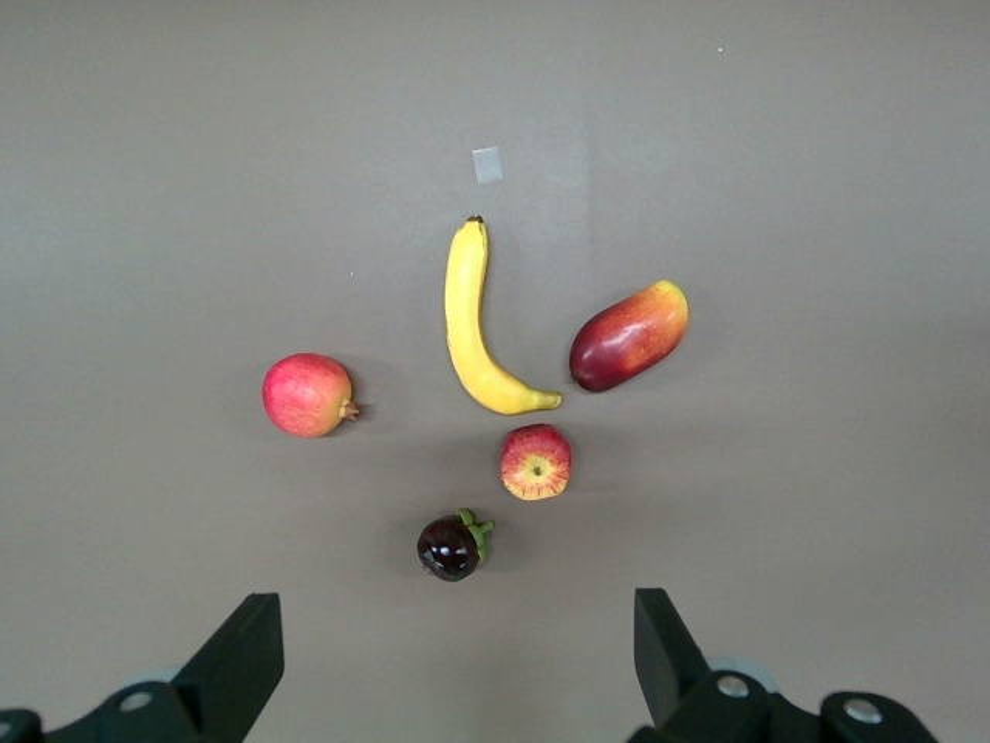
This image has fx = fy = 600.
is the mangosteen at [452, 545] over 44 mm wide
A) No
B) Yes
B

How far is the mangosteen at [452, 545] from me, looking through this camera?
A) 547 mm
B) 1076 mm
A

